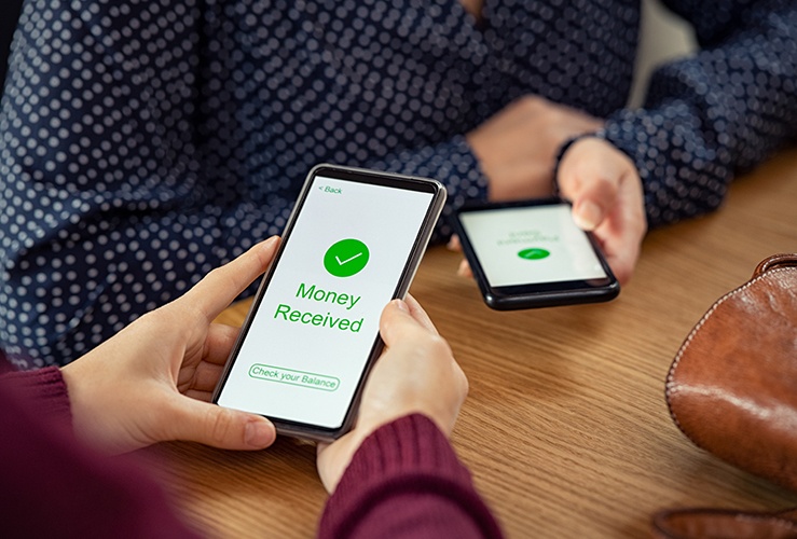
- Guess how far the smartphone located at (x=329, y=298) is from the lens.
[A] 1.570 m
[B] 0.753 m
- B
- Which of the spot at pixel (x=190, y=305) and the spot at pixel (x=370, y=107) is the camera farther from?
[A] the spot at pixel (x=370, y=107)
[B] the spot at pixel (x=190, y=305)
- A
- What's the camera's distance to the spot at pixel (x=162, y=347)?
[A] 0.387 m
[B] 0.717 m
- B
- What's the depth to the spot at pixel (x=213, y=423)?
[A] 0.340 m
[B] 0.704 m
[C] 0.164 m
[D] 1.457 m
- B
